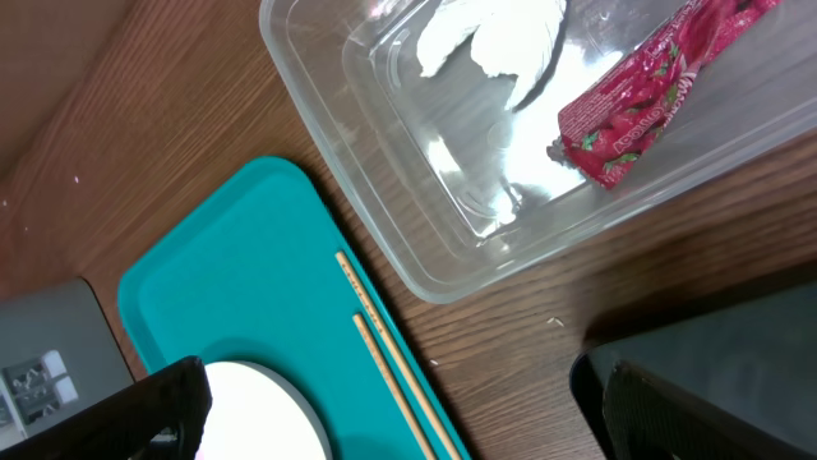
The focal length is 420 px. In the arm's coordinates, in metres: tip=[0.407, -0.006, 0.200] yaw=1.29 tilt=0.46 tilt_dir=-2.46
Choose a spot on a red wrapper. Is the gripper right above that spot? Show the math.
Red wrapper: pixel (614, 120)
Going straight down, the gripper lands at: (519, 231)
Gap right in the picture ≈ 0.051 m
Gap up in the picture ≈ 0.070 m
Picture right, in the arm's axes = (cos(yaw), sin(yaw)) = (cos(1.29), sin(1.29)) = (0.277, 0.961)
Picture up, in the arm's axes = (-sin(yaw), cos(yaw)) = (-0.961, 0.277)
Move = gap right · picture right + gap up · picture up = 0.051 · (0.277, 0.961) + 0.070 · (-0.961, 0.277) = (-0.053, 0.068) m
New position = tip + move = (0.407, -0.006) + (-0.053, 0.068) = (0.354, 0.062) m
Length of the move = √((-0.053)² + 0.068²) = 0.086 m
Lined up (within 0.02 m)? 0.086 ≥ 0.02, so no
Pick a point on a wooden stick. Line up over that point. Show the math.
Wooden stick: pixel (367, 302)
Going straight down, the gripper lands at: (519, 231)
Gap right in the picture ≈ -0.115 m
Gap up in the picture ≈ -0.064 m
Picture right, in the arm's axes = (cos(yaw), sin(yaw)) = (cos(1.29), sin(1.29)) = (0.277, 0.961)
Picture up, in the arm's axes = (-sin(yaw), cos(yaw)) = (-0.961, 0.277)
Move = gap right · picture right + gap up · picture up = -0.115 · (0.277, 0.961) + (-0.064) · (-0.961, 0.277) = (0.030, -0.128) m
New position = tip + move = (0.407, -0.006) + (0.030, -0.128) = (0.437, -0.134) m
Length of the move = √(0.030² + (-0.128)²) = 0.131 m
Lined up before the move (within 0.02 m)? 0.131 ≥ 0.02, so no
